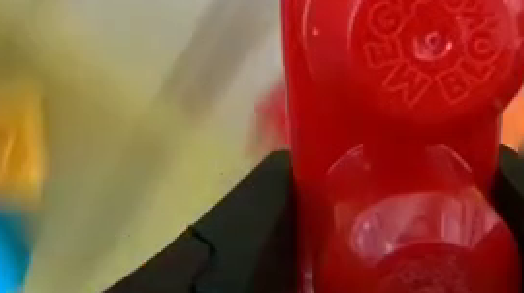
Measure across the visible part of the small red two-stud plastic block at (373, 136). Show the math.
True span ≈ 2.8 cm
Edges: (291, 139), (499, 132)
Span in pixels = √((499 - 291)² + (139 - 132)²) = 208 px
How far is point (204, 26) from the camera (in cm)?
24.6
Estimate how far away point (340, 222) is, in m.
0.076
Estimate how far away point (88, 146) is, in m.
0.240
